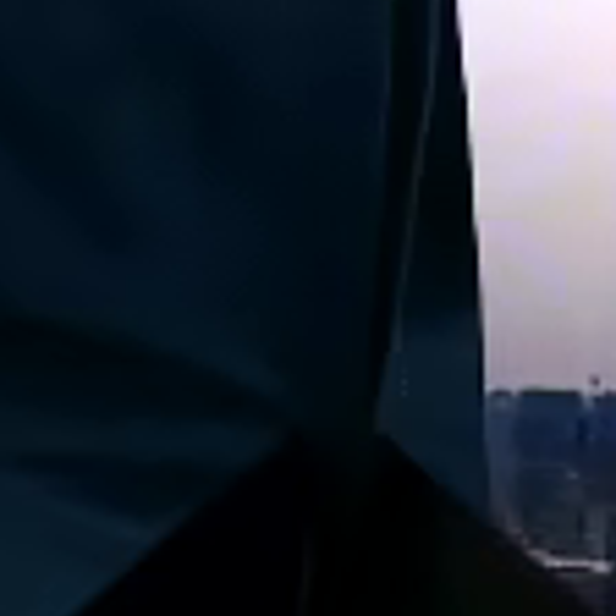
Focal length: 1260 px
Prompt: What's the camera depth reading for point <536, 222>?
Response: 20.9 cm

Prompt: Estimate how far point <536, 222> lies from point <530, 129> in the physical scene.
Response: 1.7 cm

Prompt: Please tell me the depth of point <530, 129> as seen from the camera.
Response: 20.0 cm

